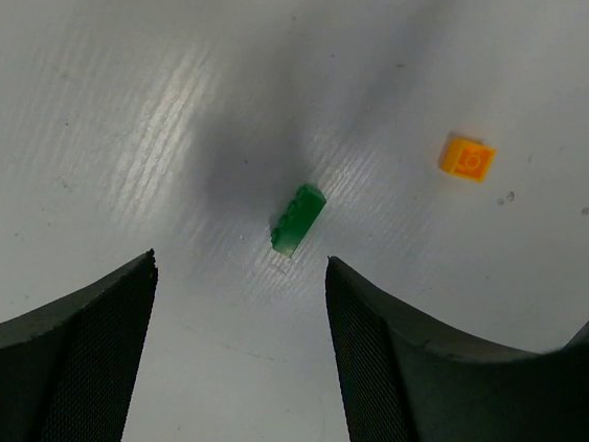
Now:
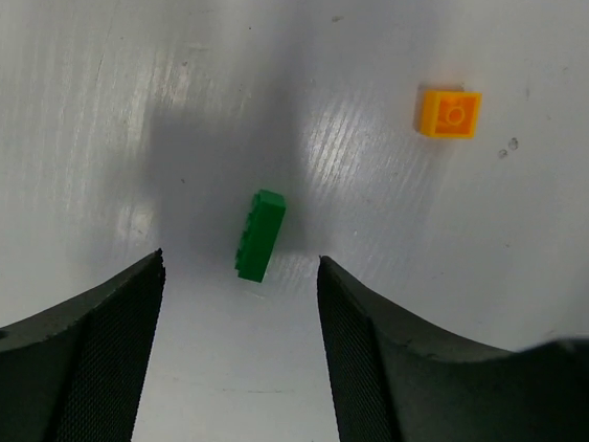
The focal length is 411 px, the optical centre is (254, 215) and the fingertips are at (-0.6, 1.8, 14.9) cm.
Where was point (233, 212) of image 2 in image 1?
[278, 196]
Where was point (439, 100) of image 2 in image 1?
[463, 147]
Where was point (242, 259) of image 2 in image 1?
[278, 235]
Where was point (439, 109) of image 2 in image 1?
[461, 154]
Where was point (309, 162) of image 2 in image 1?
[349, 171]
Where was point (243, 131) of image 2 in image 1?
[304, 134]
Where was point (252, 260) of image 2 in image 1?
[289, 237]
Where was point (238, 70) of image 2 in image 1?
[313, 86]
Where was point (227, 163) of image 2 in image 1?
[285, 156]
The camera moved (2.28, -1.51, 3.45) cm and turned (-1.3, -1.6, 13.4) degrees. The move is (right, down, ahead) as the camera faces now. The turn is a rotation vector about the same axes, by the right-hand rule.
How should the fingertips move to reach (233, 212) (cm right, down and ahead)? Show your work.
Match in image 1: (278, 196)
Lens distortion: small
Without the rotation = (278, 196) rotated by (1.3, 1.6, -13.4) degrees = (283, 180)
Parallax in x = 283 - 233 = 50 px
Pixels from centre = 283 - 254 = 29 px
Depth = (focal length * move right - pixels from centre * move ahead) / parallax = (411 * 2.28 - 29 * 3.45) / 50 = (937.08 - 100.05) / 50 = 837.03 / 50 = 16.7 cm
Right of the camera = (x - centre x) * depth / focal length = (233 - 254) * 16.7 / 411 = -0.9 cm
Down from the camera = (y - centre y) * depth / focal length = (212 - 215) * 16.7 / 411 = -0.1 cm
From the fingertips = (right, down, depth) - fingertips = (-0.9, -0.1, 16.7) - (-0.6, 1.8, 14.9) = (-0.3, -1.9, 1.8) cm
Between the fingers? no
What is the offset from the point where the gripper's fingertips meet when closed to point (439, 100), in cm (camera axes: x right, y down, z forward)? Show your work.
Match in image 1: (463, 147)
Lens distortion: small
Without the rotation = (463, 147) rotated by (1.3, 1.6, -13.4) degrees = (456, 87)
Parallax in x = 456 - 439 = 17 px
Pixels from centre = 456 - 254 = 202 px
Depth = (focal length * move right - pixels from centre * move ahead) / parallax = (411 * 2.28 - 202 * 3.45) / 17 = (937.08 - 696.9) / 17 = 240.18 / 17 = 14.1 cm
Right of the camera = (x - centre x) * depth / focal length = (439 - 254) * 14.1 / 411 = 6.3 cm
Down from the camera = (y - centre y) * depth / focal length = (100 - 215) * 14.1 / 411 = -3.9 cm
From the fingertips = (right, down, depth) - fingertips = (6.3, -3.9, 14.1) - (-0.6, 1.8, 14.9) = (6.9, -5.7, -0.8) cm
Between the fingers? no
